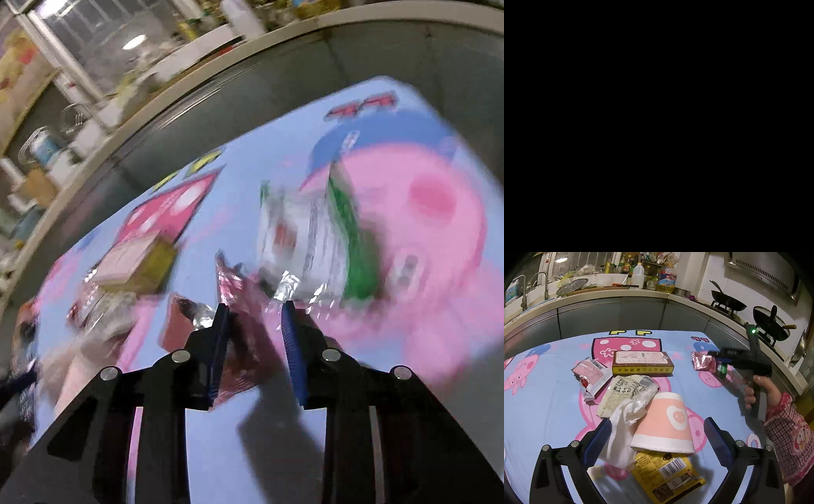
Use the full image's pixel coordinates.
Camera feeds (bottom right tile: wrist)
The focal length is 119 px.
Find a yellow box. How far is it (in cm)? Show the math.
Position in the image: (641, 364)
Edge pixels: (612, 363), (672, 362)
Span in the image = √((672 − 612)² + (363 − 362)²) = 60 px
Real span ≈ 12.1 cm
Depth = focal length × real span ÷ span in the image = 119 × 12.1 ÷ 60 = 24.0 cm
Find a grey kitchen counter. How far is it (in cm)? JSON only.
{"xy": [620, 308], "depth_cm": 59.4}
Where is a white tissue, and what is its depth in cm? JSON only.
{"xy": [624, 430], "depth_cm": 12.9}
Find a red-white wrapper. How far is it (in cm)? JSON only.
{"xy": [591, 375], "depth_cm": 19.1}
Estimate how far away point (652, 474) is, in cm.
13.1
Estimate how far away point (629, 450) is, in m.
0.131
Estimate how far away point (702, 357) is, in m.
0.296
